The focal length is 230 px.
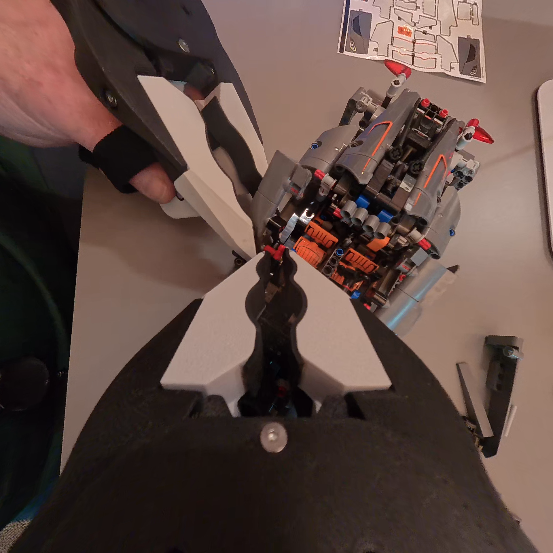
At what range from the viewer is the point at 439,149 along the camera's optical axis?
14.8cm

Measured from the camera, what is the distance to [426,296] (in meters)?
0.137

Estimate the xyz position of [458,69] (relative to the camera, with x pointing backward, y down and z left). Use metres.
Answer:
(-0.247, -0.221, -0.194)

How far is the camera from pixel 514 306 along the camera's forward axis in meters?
0.197

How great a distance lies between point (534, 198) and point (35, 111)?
382 mm

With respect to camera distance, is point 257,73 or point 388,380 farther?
point 257,73

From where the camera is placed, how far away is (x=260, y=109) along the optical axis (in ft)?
0.719

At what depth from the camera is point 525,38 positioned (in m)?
0.266

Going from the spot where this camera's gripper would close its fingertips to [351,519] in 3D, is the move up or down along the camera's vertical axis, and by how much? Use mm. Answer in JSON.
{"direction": "down", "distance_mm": 56}

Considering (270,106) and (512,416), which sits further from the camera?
(270,106)

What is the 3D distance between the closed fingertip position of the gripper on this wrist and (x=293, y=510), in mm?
125

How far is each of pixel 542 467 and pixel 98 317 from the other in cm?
34.4

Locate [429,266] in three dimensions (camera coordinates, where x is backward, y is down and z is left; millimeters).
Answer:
(-135, -6, -89)

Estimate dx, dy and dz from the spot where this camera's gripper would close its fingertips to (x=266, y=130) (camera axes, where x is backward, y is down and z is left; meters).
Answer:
(-0.062, -0.120, 0.009)

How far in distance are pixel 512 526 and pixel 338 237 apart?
13.8cm

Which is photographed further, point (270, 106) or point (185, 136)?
point (270, 106)

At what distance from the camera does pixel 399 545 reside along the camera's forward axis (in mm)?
37

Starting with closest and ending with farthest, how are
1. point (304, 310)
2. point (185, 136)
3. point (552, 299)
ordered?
point (304, 310) → point (185, 136) → point (552, 299)

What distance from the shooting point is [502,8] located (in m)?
0.274

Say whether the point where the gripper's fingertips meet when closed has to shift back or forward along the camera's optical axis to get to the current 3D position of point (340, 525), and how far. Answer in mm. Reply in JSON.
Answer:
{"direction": "back", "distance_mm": 114}

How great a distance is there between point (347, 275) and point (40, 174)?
284 millimetres

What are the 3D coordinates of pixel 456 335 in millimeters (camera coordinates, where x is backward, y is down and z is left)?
(-188, 48, -146)

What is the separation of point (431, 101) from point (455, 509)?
1.054 feet

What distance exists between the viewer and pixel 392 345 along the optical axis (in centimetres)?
7.5

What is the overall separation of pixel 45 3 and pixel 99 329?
0.576ft

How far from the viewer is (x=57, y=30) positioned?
0.349 feet

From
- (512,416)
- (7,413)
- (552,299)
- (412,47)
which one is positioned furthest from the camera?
(412,47)
